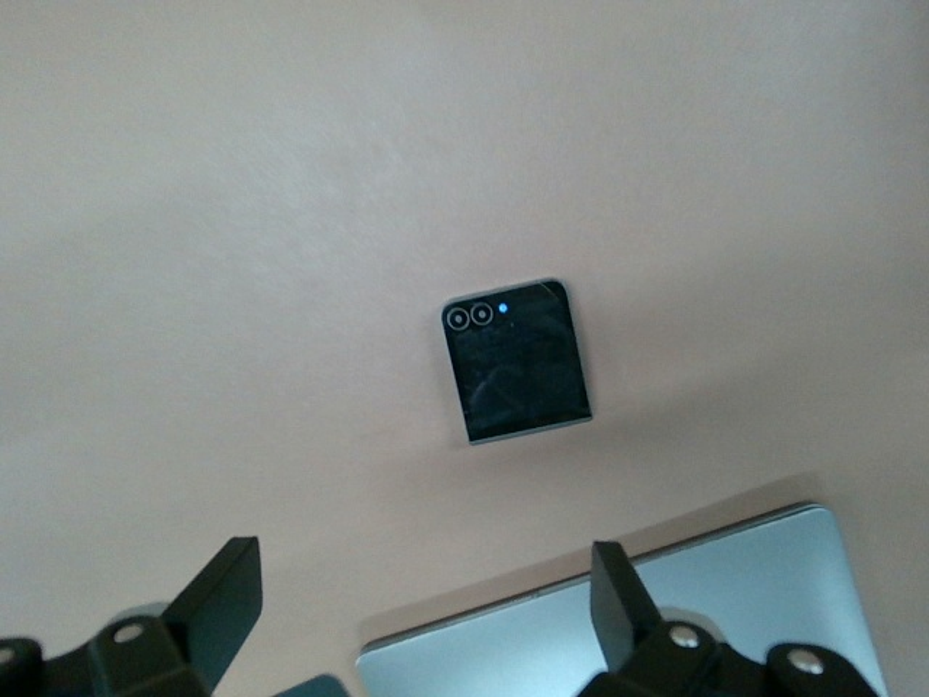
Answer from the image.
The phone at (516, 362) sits 0.163m from the gripper's fingertips.
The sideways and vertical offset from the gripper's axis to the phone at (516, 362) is 0.039m to the right and 0.036m up.
